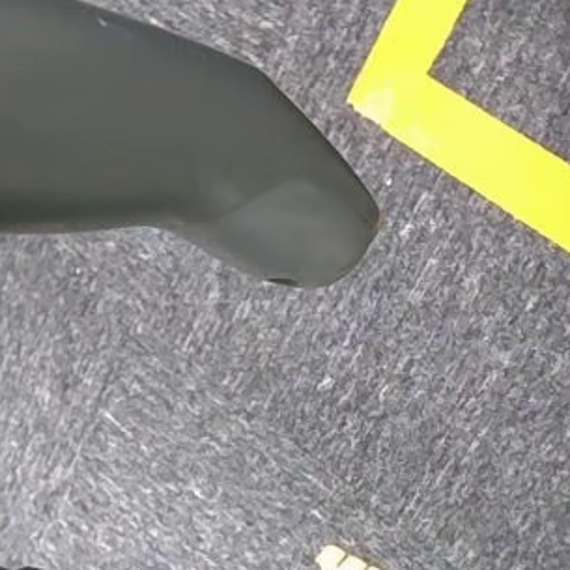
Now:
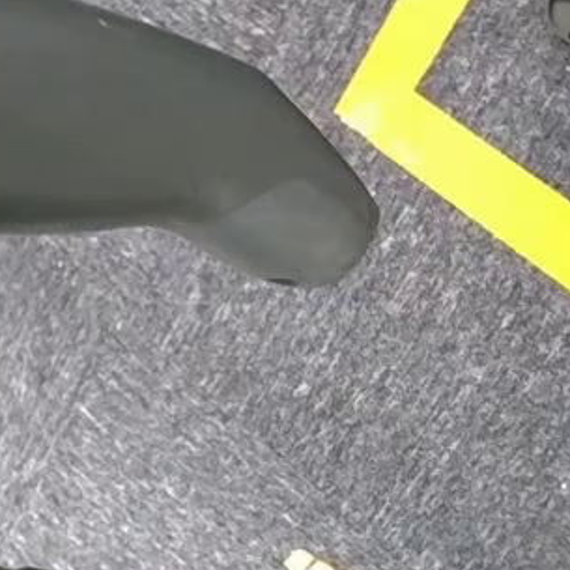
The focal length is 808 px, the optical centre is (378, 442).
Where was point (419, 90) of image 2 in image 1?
[432, 74]
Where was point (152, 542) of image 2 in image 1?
[182, 545]
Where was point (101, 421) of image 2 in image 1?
[126, 425]
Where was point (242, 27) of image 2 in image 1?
[249, 21]
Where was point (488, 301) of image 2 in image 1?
[511, 284]
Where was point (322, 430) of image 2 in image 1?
[348, 424]
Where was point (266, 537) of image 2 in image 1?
[296, 534]
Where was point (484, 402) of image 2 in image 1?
[512, 387]
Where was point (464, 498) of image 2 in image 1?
[495, 485]
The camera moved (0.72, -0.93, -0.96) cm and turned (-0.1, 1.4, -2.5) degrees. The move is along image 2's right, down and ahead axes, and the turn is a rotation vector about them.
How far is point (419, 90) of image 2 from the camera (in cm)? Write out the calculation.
Same point in image 1: (432, 74)
Lens distortion: small
Without the rotation = (432, 74) rotated by (0.1, -1.4, 2.5) degrees = (428, 75)
Shift in y = 75 - 90 = -15 px
Pixels from centre = 75 - 442 = -367 px
Depth = (focal length * move down - pixels from centre * move ahead) / shift = (808 * (-0.93) - (-367) * (-0.96)) / (-15) = (-751.44 - 352.32) / (-15) = -1103.76 / (-15) = 73.6 cm
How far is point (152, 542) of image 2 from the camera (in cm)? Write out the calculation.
Same point in image 1: (182, 545)
Lens distortion: small
Without the rotation = (182, 545) rotated by (0.1, -1.4, 2.5) degrees = (157, 535)
Shift in y = 535 - 542 = -7 px, too small to triangulate
Estimated depth ~ 95.4 cm
